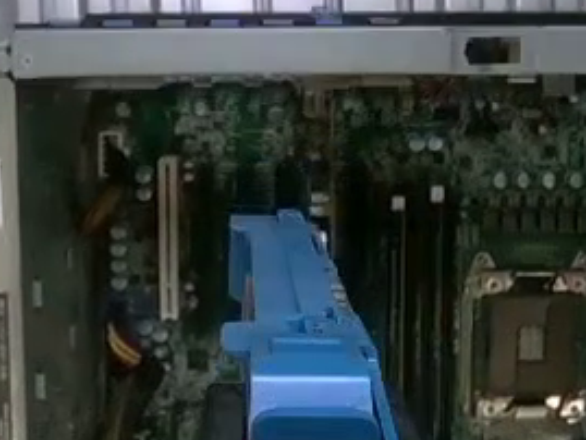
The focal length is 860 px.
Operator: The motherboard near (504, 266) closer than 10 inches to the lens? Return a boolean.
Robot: False
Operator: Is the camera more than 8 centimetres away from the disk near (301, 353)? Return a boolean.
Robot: True
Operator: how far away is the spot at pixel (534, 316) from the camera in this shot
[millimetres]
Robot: The z-distance from the camera to the spot at pixel (534, 316) is 484 millimetres.
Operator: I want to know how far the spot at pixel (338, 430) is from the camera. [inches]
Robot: The depth of the spot at pixel (338, 430) is 4.9 inches.
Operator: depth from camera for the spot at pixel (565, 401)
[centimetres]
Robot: The camera sees the spot at pixel (565, 401) at a depth of 49.0 centimetres.
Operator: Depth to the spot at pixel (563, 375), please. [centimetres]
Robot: Along the camera's viewing axis, the spot at pixel (563, 375) is 49.0 centimetres out.
